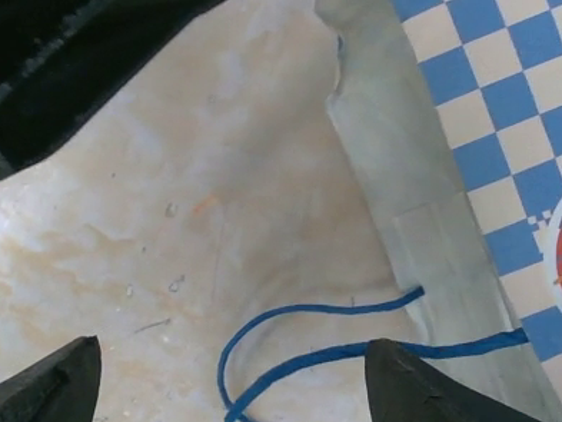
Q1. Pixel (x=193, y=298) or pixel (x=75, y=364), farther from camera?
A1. Pixel (x=193, y=298).

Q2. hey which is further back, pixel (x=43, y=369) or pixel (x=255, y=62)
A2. Pixel (x=255, y=62).

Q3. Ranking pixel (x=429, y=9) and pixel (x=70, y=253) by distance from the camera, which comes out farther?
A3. Pixel (x=70, y=253).

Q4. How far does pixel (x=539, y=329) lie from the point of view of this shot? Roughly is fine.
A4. 14 cm.

